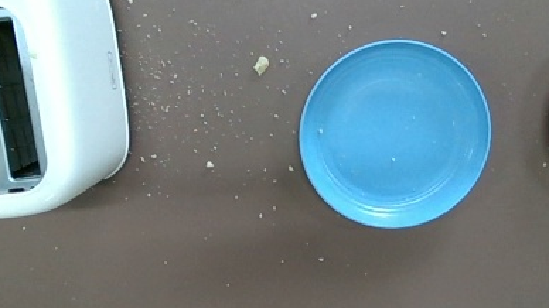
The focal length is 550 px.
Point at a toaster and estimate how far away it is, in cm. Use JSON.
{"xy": [29, 13], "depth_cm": 42.0}
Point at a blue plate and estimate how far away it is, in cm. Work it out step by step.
Location: (396, 133)
Endpoints: (300, 134), (490, 134)
Span in pixels = 490 - 300 = 190 px
Physical span ≈ 19.4 cm
Depth = focal length · physical span / span in pixels = 550 · 19.4 / 190 = 56.2 cm
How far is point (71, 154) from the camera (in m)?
0.443
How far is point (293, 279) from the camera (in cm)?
61.7
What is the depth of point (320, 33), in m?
0.572
